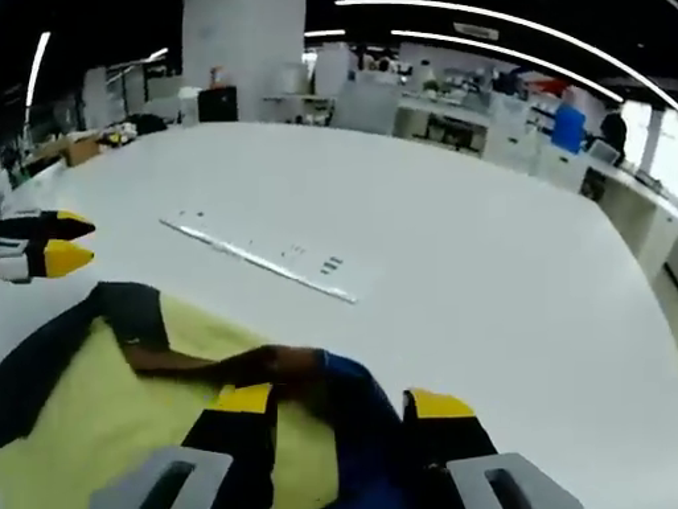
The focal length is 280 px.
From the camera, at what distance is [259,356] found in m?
0.124

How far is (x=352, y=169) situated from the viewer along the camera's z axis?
19.13 inches

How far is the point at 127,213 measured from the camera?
0.348 m

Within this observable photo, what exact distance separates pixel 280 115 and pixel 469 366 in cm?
285.3

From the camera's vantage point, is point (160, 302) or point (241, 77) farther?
point (241, 77)

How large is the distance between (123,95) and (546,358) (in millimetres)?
6253

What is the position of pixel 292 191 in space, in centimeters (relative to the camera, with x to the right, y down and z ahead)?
(-6.8, -9.3, 40.1)

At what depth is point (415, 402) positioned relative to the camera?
0.088m

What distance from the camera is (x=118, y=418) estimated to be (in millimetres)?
117

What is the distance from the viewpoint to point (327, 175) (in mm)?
459

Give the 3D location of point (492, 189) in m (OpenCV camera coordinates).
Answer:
(0.286, -0.122, 0.459)

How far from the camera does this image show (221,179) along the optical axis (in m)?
0.446

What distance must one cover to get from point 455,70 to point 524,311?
611.2 cm

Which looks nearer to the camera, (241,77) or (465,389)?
(465,389)

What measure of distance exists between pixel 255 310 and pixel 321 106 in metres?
3.645

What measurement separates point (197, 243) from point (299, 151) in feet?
1.218

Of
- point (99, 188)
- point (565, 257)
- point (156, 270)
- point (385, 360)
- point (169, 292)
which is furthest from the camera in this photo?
point (99, 188)

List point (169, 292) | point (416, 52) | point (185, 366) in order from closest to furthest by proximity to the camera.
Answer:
1. point (185, 366)
2. point (169, 292)
3. point (416, 52)

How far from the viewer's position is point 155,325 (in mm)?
168

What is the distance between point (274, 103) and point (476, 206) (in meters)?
2.608

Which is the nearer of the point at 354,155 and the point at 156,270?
the point at 156,270

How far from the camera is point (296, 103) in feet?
8.546

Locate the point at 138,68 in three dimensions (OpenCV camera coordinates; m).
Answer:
(-3.860, -3.647, 3.454)
